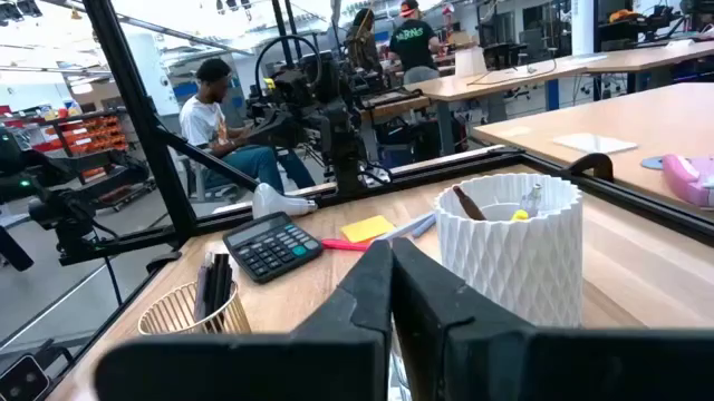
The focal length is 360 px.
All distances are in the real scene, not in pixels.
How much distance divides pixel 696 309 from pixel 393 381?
264 mm

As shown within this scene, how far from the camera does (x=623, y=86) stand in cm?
356.8

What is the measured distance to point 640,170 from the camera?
607mm

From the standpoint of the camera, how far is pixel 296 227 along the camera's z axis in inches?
23.88

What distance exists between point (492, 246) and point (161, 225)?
2.474 feet

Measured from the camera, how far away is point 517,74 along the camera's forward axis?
89.19 inches

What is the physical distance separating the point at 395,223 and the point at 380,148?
6.875 ft

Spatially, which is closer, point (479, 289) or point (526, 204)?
point (479, 289)

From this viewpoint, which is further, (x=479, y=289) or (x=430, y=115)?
(x=430, y=115)

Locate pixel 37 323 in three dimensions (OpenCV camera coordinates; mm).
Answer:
(-1962, 766, 2209)

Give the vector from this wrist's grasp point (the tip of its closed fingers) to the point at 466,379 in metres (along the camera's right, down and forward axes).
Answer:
(0.005, 0.007, -0.058)

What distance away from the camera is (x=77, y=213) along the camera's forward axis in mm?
738

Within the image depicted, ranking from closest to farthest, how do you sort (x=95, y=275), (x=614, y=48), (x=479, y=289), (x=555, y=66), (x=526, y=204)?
(x=479, y=289) < (x=526, y=204) < (x=555, y=66) < (x=95, y=275) < (x=614, y=48)

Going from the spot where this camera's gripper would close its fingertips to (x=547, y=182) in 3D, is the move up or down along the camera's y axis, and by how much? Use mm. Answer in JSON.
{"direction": "up", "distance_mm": 34}

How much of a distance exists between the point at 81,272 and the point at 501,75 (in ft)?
11.259

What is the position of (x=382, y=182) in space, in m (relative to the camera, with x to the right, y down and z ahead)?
(0.051, -0.035, 0.762)

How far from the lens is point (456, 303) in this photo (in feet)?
0.218

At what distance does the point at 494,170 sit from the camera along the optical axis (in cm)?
74.0

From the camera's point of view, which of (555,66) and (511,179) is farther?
(555,66)

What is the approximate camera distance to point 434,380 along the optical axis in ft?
0.220

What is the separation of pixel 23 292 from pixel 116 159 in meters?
2.817

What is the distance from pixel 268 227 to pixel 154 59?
462.6 centimetres

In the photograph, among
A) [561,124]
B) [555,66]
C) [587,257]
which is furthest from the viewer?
[555,66]

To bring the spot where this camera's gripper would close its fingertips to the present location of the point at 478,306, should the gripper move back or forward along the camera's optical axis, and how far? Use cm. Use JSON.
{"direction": "back", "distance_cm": 4.4}

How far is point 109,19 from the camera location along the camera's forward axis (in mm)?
630

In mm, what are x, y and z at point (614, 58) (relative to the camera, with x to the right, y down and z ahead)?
(1734, -950, 2431)

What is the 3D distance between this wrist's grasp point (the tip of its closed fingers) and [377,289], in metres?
0.036
